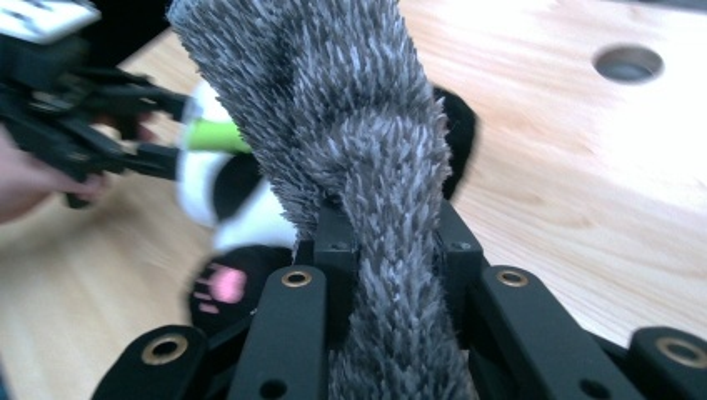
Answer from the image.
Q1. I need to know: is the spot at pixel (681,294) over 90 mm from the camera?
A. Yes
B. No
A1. A

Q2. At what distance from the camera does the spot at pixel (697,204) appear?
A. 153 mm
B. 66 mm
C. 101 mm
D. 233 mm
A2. D

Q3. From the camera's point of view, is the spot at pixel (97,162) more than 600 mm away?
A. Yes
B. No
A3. B

